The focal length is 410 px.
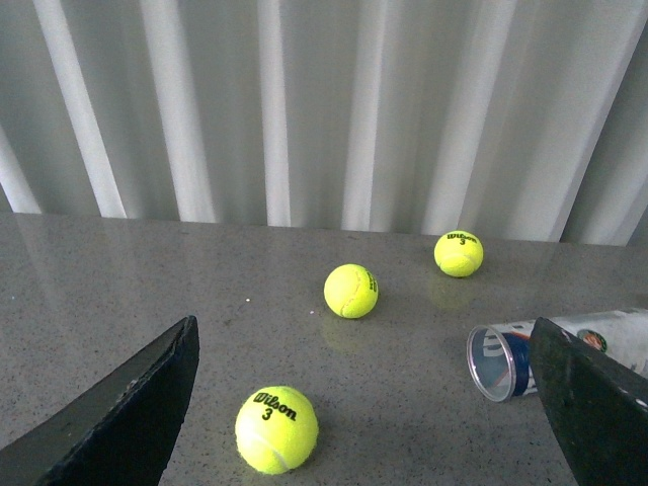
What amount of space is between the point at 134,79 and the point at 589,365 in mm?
678

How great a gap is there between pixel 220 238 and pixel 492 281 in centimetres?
42.9

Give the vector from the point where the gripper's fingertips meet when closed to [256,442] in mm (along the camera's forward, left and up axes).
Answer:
(206, 60, -127)

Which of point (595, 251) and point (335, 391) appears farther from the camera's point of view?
point (595, 251)

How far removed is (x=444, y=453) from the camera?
1.174ft

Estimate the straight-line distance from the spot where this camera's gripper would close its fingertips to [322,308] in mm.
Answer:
424

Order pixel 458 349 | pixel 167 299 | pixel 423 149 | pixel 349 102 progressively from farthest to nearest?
pixel 423 149 → pixel 349 102 → pixel 167 299 → pixel 458 349

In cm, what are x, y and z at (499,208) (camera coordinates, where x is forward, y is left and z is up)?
(69.4, -30.3, 7.0)

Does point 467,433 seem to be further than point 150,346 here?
Yes

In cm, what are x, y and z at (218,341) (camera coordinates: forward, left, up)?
(46.1, 12.0, -10.6)

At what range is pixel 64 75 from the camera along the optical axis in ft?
1.866

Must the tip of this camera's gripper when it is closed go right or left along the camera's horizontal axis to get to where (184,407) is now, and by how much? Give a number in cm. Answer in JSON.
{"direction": "left", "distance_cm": 4.1}

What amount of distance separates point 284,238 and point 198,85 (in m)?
0.263

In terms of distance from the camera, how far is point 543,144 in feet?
2.054

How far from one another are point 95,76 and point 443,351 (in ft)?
1.977

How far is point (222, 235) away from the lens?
2.196 feet

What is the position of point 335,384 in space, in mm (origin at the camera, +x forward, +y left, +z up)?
(418, -12, -140)

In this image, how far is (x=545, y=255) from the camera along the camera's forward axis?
2.217 feet

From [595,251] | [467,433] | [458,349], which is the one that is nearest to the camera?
[467,433]

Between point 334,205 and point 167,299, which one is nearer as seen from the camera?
point 167,299

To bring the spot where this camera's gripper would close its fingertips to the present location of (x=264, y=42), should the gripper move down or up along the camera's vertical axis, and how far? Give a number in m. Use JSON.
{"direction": "up", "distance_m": 0.299}

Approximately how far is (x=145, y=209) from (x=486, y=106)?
1.924 ft

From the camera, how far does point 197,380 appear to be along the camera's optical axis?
1.353 ft

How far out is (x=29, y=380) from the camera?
0.401 metres

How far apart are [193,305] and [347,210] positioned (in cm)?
30.5

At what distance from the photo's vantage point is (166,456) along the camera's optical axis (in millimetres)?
85

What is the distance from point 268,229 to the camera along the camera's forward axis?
0.695 metres
